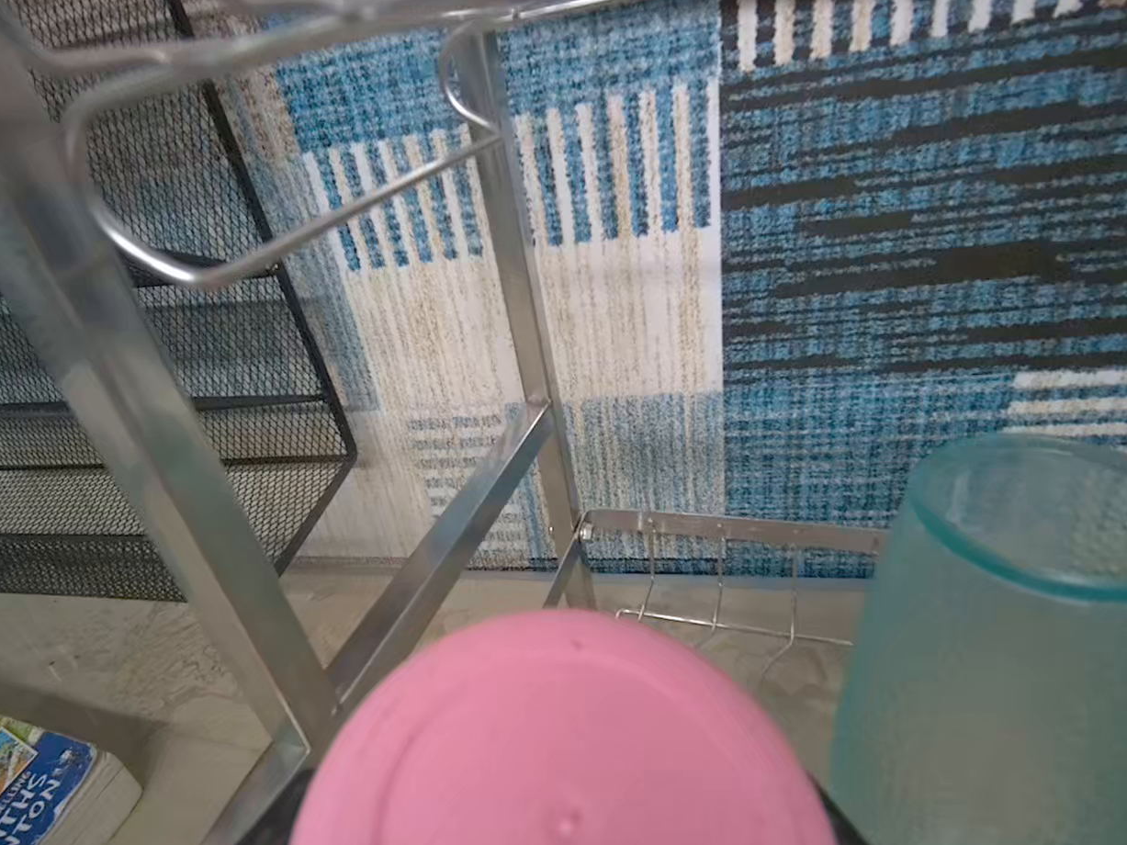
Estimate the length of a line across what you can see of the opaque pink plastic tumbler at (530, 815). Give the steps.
Real span ≈ 5.7 cm
Opposite edges: (299, 815), (825, 815)
Span in the image = 825 − 299 = 526 px
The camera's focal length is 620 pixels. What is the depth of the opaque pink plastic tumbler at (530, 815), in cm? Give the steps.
Distance = focal length × real span / span in the image = 620 × 5.7 / 526 = 6.7 cm
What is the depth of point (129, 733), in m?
0.352
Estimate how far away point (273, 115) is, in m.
0.321
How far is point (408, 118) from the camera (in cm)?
31.0
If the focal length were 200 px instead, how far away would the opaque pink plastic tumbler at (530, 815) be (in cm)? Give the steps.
Distance = focal length × real span / span in the image = 200 × 5.7 / 526 = 2.2 cm
